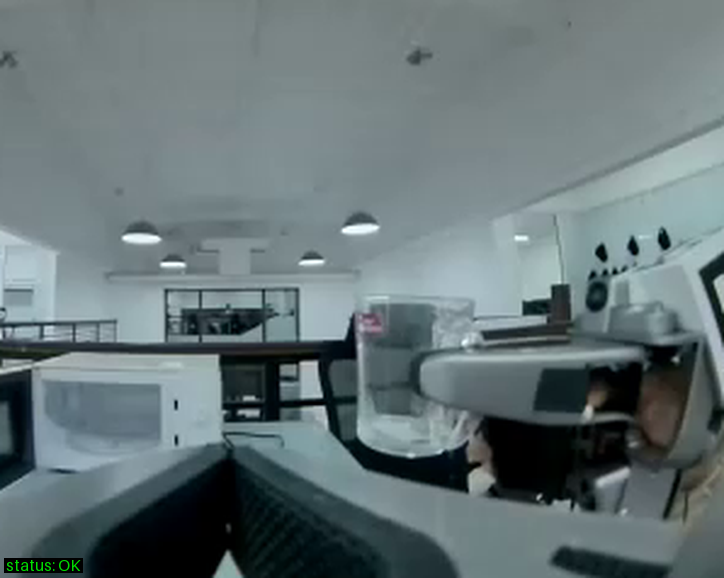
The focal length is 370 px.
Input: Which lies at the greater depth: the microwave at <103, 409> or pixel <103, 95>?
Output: pixel <103, 95>
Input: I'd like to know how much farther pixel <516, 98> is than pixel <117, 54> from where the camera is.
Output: 138 cm
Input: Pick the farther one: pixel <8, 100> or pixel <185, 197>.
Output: pixel <185, 197>
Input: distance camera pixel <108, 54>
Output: 237 cm
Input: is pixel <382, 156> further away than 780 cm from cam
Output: no
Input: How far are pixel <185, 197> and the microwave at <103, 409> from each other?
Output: 559 cm
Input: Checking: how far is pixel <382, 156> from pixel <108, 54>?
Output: 375 cm
